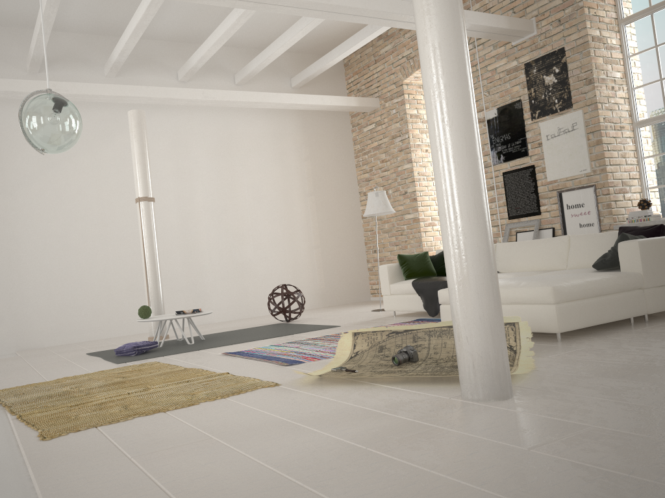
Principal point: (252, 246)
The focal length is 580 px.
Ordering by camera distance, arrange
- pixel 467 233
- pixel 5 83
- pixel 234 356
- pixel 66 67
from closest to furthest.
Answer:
pixel 467 233 < pixel 234 356 < pixel 5 83 < pixel 66 67

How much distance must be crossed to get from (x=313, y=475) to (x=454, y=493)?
0.49m

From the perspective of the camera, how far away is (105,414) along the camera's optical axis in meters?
3.37

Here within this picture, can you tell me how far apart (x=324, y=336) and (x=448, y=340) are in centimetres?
201

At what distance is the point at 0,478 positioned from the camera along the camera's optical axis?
2453 millimetres

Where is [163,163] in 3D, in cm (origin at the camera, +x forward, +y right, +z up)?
(949, -145, 136)

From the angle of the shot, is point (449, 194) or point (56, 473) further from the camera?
point (449, 194)

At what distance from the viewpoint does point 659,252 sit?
472 cm

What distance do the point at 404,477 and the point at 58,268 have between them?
7513mm

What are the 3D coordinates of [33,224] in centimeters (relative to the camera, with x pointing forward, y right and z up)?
(851, -322, 32)

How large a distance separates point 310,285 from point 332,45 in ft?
14.6

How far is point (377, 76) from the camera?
34.3 ft

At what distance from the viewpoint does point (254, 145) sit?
33.7 ft

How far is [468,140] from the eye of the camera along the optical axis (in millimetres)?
2810

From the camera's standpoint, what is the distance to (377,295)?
35.8 ft

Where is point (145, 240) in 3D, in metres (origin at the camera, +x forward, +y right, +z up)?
(7.70, -1.43, 0.08)

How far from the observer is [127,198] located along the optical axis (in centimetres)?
916

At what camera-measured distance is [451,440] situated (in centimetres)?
224

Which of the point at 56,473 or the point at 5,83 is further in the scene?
the point at 5,83

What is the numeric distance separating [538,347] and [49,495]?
3366 millimetres

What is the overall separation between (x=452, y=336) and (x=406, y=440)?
201 centimetres

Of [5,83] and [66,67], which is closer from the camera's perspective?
[5,83]

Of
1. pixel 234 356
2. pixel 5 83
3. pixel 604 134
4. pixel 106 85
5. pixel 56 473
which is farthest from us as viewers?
pixel 106 85
